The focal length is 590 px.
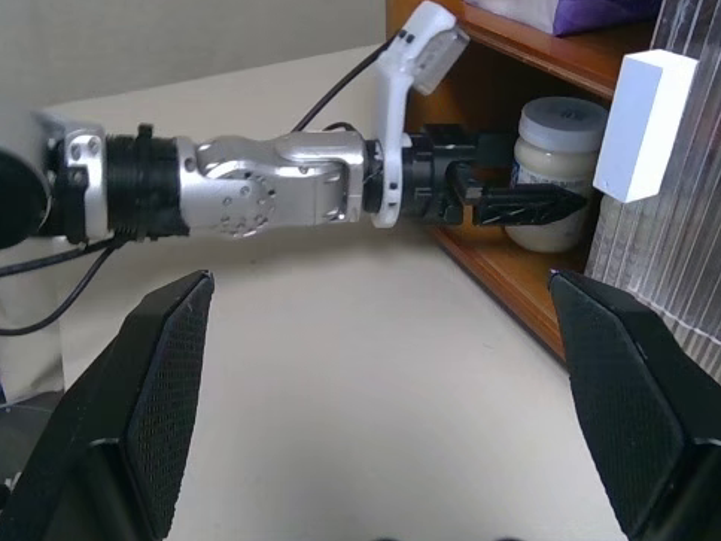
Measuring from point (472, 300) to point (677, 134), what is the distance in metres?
0.210

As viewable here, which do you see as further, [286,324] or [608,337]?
[286,324]

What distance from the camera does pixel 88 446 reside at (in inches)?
2.58

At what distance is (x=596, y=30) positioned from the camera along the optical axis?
11.82 inches

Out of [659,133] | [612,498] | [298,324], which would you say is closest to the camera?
[612,498]

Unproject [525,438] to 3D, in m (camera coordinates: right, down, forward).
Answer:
(0.088, 0.090, 0.319)

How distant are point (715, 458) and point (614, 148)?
0.169 meters

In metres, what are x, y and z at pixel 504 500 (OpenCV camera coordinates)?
(0.070, 0.112, 0.291)

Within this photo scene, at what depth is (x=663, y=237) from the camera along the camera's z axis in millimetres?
231

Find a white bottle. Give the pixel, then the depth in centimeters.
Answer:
[559,169], 32.6 centimeters

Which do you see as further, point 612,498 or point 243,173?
point 243,173

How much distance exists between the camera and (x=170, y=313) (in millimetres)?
87

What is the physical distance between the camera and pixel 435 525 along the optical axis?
284 millimetres

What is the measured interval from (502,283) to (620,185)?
0.552ft

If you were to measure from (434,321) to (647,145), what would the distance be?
8.19 inches

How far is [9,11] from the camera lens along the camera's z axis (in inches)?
31.29

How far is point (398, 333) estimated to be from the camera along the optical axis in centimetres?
38.7

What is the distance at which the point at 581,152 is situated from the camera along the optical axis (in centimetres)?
31.9
